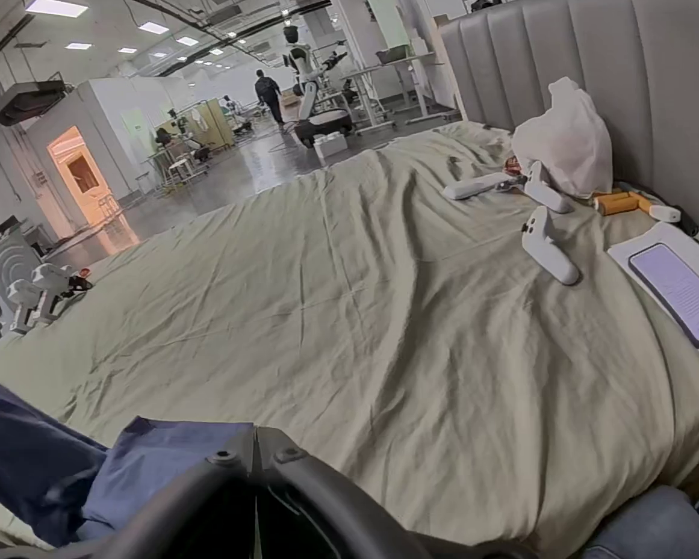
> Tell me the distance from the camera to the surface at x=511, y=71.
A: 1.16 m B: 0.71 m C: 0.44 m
B: 0.71 m
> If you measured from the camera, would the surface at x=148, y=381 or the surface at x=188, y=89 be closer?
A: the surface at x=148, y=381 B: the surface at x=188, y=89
A: the surface at x=148, y=381
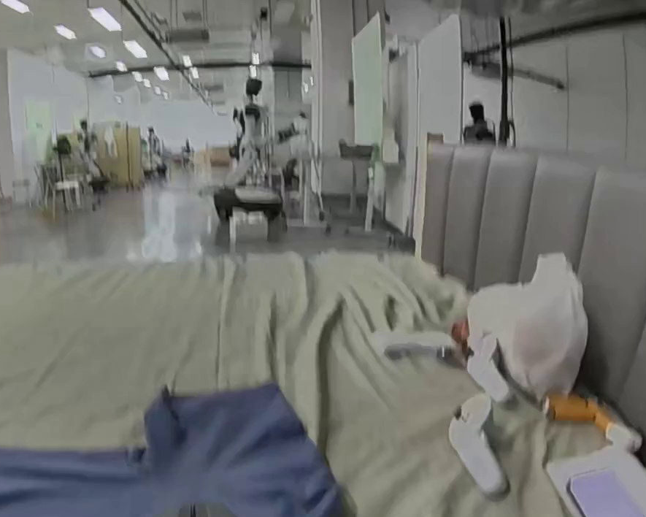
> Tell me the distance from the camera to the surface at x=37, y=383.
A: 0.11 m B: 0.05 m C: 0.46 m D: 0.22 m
C: 0.46 m
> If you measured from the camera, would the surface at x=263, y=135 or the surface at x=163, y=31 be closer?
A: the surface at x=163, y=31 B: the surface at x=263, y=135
B: the surface at x=263, y=135
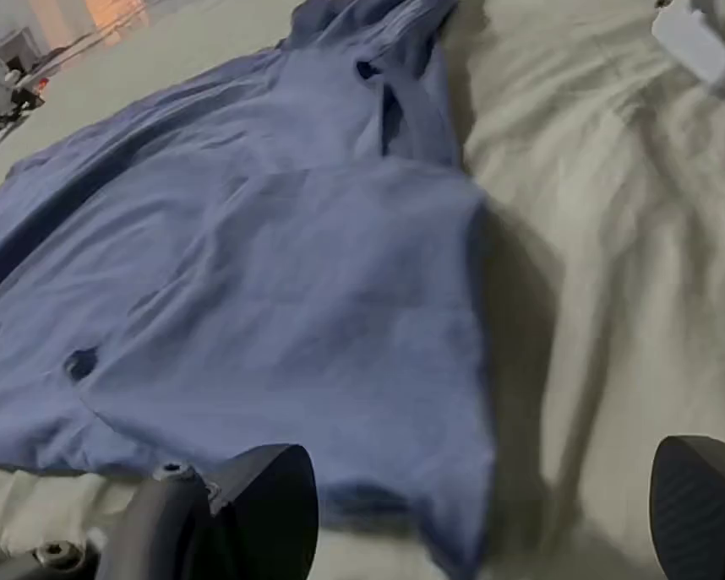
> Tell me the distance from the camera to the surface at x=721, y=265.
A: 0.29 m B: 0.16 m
B: 0.16 m
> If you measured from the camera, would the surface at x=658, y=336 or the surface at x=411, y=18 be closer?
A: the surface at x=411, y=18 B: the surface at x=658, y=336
B: the surface at x=658, y=336
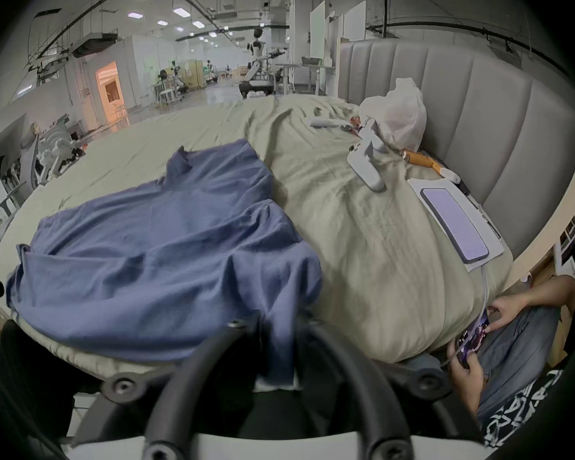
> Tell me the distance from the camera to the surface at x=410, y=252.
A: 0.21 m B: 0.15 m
A: 0.21 m
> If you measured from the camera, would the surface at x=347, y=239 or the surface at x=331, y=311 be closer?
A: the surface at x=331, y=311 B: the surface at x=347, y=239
A: the surface at x=331, y=311
